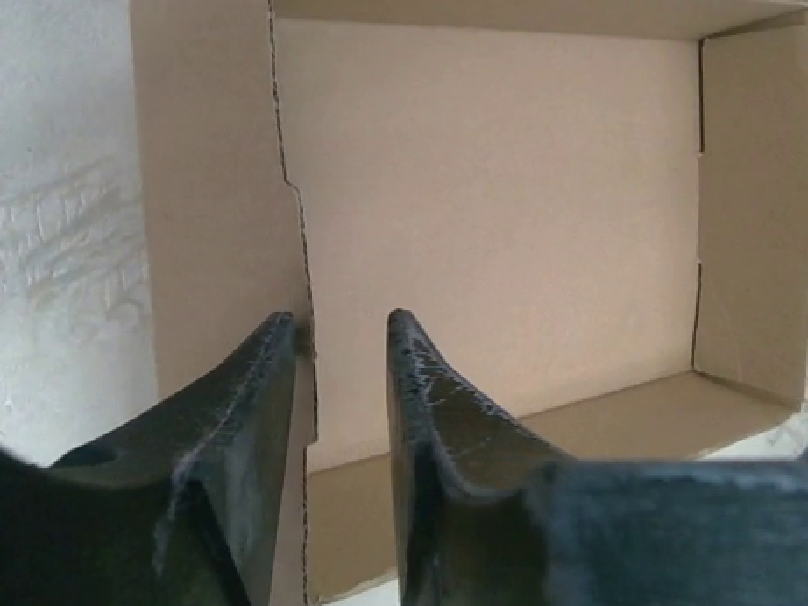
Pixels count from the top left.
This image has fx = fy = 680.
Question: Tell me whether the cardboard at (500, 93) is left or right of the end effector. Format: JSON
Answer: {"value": "right"}

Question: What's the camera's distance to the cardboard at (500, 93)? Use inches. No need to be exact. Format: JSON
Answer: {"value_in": 12}

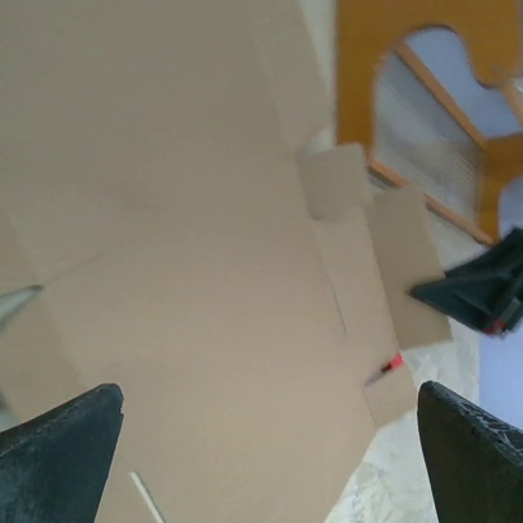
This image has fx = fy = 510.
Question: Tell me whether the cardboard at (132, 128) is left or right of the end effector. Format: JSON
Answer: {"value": "left"}

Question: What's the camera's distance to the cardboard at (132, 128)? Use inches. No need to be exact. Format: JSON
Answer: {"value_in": 12}

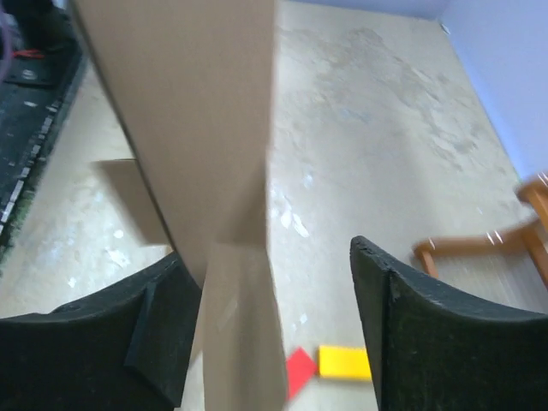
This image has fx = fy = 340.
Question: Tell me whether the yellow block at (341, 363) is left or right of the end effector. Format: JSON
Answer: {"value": "right"}

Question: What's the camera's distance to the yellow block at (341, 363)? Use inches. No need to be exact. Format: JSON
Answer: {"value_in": 14}

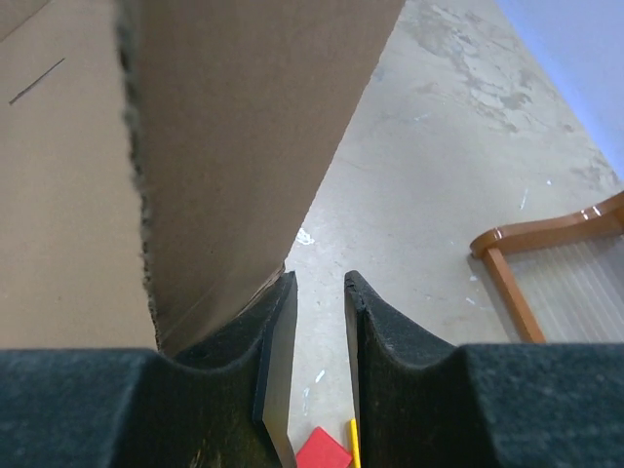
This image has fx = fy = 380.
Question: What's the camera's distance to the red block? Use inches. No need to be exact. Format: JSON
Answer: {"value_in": 9}

